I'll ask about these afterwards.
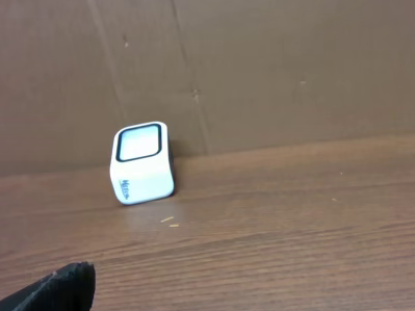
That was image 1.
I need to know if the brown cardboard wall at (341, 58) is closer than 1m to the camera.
Yes
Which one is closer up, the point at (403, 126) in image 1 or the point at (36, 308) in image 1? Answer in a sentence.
Between the point at (403, 126) in image 1 and the point at (36, 308) in image 1, the lens is nearest to the point at (36, 308) in image 1.
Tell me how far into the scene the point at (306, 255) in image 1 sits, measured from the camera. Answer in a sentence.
In camera coordinates, the point at (306, 255) in image 1 has a depth of 0.354m.
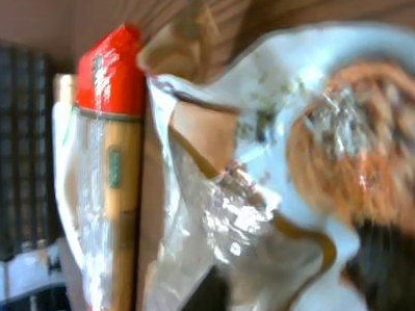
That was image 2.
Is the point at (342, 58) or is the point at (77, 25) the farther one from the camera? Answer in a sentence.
In terms of distance to the camera, between the point at (342, 58) and the point at (77, 25) the larger belongs to the point at (77, 25).
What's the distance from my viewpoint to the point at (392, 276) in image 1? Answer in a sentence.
From the look of it, the point at (392, 276) in image 1 is 0.299m from the camera.
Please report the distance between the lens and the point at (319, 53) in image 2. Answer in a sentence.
The point at (319, 53) in image 2 lies at roughly 0.102m from the camera.
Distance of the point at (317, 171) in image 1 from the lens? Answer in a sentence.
Relative to the camera, the point at (317, 171) in image 1 sits at a depth of 0.509m.
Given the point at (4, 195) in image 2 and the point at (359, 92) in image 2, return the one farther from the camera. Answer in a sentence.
Out of the point at (4, 195) in image 2 and the point at (359, 92) in image 2, the one further from the camera is the point at (4, 195) in image 2.
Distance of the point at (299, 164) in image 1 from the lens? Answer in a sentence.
The range from the camera to the point at (299, 164) in image 1 is 0.544m.
